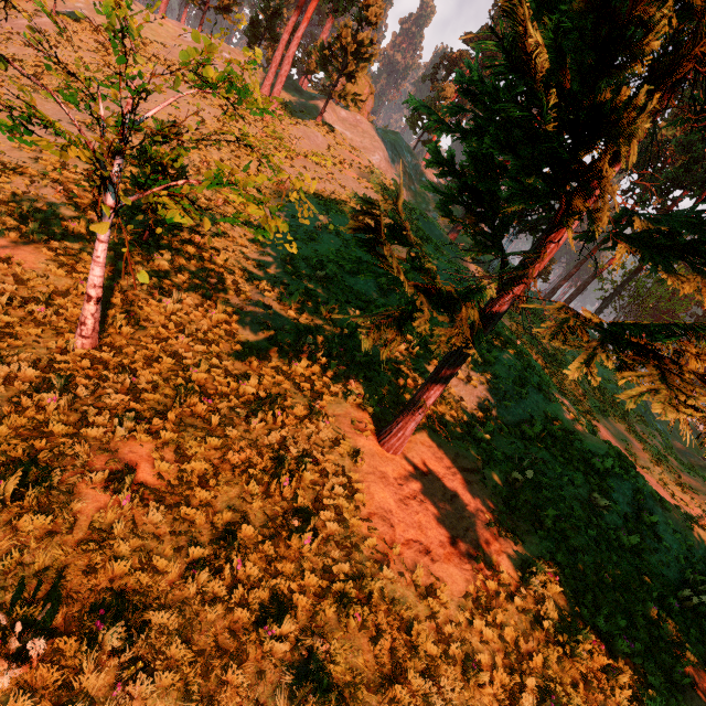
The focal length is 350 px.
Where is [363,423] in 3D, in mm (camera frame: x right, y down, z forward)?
(261, 1743, 8781)

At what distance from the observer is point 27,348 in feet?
23.6

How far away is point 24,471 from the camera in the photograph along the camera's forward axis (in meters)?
5.05

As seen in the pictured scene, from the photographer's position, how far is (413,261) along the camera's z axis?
543 cm

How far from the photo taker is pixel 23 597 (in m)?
4.09

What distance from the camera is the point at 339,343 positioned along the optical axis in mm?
11422

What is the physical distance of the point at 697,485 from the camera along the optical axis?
21406 millimetres

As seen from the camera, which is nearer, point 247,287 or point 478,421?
point 478,421

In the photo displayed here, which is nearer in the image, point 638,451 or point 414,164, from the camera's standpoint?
point 638,451

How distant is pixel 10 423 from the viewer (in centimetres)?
564

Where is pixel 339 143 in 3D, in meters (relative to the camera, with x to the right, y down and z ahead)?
(-1.11, -16.77, 28.31)

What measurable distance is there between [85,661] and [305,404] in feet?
17.8

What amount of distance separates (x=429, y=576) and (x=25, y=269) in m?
11.3

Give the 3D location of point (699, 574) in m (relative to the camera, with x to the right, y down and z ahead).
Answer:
(9.25, 5.90, 9.41)

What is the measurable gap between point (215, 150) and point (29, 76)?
1505 centimetres

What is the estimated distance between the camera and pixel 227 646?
4516 millimetres

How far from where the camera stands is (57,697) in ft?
12.2

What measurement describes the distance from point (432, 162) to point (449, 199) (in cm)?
97

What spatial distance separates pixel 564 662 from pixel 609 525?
4.31 m

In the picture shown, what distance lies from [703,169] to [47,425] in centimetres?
3971

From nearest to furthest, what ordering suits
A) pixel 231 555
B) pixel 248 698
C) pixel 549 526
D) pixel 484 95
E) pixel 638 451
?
pixel 248 698 < pixel 231 555 < pixel 484 95 < pixel 549 526 < pixel 638 451

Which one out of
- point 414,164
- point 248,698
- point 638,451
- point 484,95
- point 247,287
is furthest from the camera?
point 414,164

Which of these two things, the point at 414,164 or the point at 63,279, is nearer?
the point at 63,279
